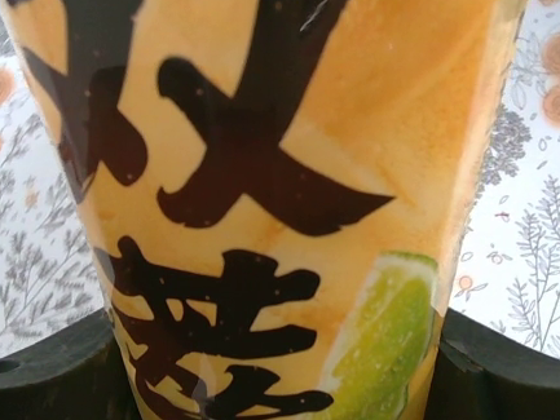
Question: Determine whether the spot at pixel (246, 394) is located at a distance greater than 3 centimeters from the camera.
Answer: yes

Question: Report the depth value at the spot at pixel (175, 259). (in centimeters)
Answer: Roughly 6.3 centimeters from the viewpoint.

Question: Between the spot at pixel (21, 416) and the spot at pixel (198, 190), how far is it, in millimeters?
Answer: Roughly 33 millimeters in a straight line.

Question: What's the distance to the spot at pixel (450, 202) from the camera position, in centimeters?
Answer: The camera is 6.4 centimeters from the spot at pixel (450, 202).

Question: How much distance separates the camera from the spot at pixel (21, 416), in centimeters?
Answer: Approximately 5.8 centimeters.

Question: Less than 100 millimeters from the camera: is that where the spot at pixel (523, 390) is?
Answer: yes

